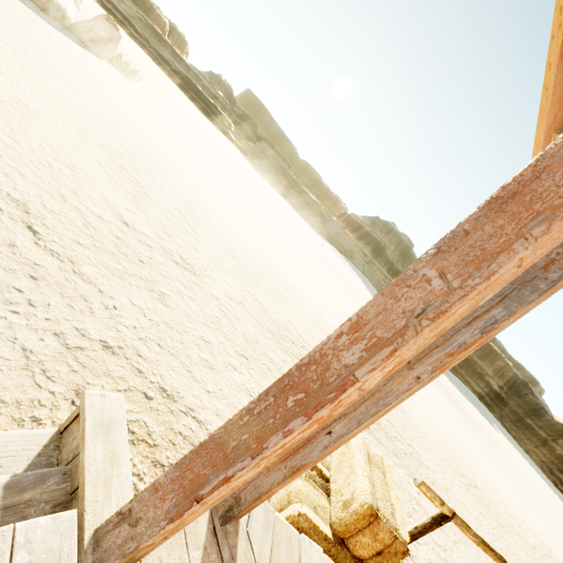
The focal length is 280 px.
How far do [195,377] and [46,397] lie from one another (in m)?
1.38

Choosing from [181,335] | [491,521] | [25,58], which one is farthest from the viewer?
[491,521]

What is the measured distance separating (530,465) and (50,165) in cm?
8285

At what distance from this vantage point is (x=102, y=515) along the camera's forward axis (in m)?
1.31

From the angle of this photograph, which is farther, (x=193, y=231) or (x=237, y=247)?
(x=237, y=247)

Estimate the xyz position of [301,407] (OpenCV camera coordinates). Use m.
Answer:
(0.06, 0.41, 0.91)

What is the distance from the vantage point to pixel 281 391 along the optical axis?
975 millimetres

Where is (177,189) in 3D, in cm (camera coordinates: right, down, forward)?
(-287, -253, 774)

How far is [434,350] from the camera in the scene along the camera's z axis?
1.38 meters

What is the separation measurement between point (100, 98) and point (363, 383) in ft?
36.9

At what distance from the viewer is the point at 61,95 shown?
6152mm

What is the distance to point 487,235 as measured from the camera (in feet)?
2.54

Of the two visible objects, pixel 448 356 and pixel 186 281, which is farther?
pixel 186 281

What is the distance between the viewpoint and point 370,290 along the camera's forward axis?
79438mm

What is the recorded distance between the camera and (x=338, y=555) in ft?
7.46

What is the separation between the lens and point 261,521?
1921 mm

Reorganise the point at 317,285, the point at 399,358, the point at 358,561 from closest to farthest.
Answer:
1. the point at 399,358
2. the point at 358,561
3. the point at 317,285

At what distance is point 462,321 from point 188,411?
2.44m

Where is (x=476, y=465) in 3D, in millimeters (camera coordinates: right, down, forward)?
(8404, 7948, 12141)

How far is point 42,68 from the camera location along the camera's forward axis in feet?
21.4

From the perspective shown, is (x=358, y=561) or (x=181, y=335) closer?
(x=358, y=561)

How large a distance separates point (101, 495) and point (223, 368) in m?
2.22

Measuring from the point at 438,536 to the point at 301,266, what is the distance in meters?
11.6
